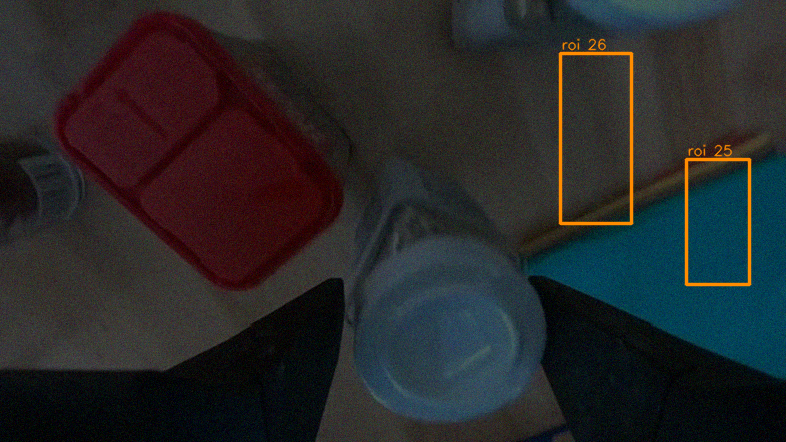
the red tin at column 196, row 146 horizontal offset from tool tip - left by 6 centimeters
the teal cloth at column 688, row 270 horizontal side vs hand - right
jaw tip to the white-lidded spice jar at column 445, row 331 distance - 2 centimeters
